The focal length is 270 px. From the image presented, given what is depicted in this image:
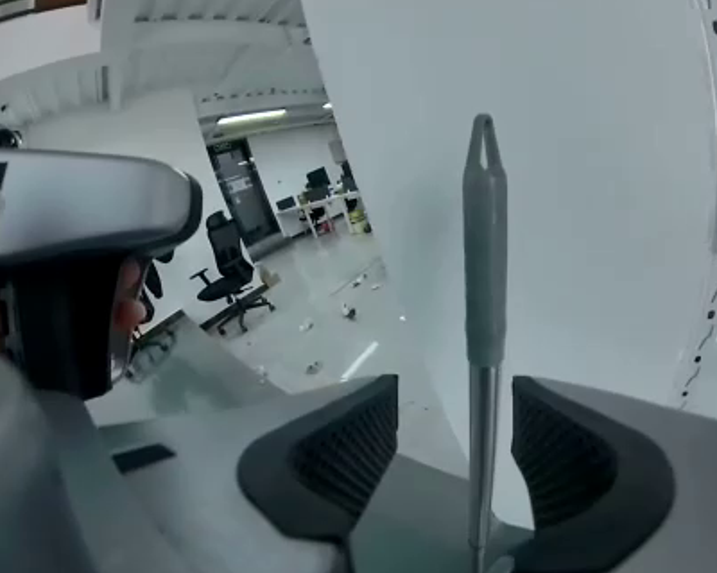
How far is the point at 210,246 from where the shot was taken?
3.182 metres

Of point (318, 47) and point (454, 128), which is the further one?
point (318, 47)

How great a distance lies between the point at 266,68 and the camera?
3.010 m

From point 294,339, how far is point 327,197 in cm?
316.6

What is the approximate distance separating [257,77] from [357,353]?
3.810m

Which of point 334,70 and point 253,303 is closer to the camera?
point 334,70

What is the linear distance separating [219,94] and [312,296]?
3156 mm

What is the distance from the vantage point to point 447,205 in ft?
0.519

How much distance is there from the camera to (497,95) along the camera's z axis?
0.107 meters

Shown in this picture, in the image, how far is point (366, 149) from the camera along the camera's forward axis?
0.176 metres

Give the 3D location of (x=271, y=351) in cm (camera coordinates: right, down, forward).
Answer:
(-72.5, 53.8, 232.8)

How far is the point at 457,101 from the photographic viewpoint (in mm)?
121

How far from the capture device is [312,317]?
258.1 centimetres

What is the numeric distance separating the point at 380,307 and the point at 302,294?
1183mm

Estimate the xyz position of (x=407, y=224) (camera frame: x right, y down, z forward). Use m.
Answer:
(0.033, -0.043, 0.184)

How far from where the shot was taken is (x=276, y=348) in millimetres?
2350
